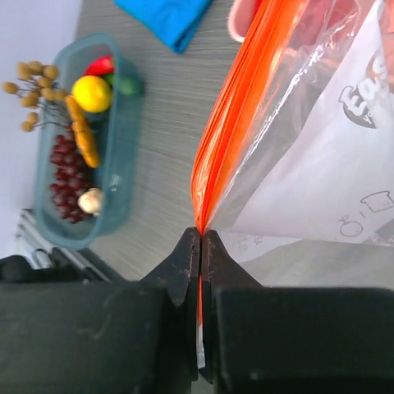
Identify whichever of the spot at [62, 256] and the zipper strip seen at [228, 132] lies farther from the camera.
The spot at [62, 256]
depth of the spot at [134, 161]
566 millimetres
which is deeper the spot at [315, 323] or the spot at [158, 280]
The spot at [158, 280]
Of the spot at [43, 181] and the spot at [20, 253], which is a longer way from the camera?
The spot at [20, 253]
What distance separates the spot at [105, 280] from the camera?
604 millimetres
Estimate the true distance between the spot at [105, 280] and the zipper strip seen at [228, 132].
541 millimetres
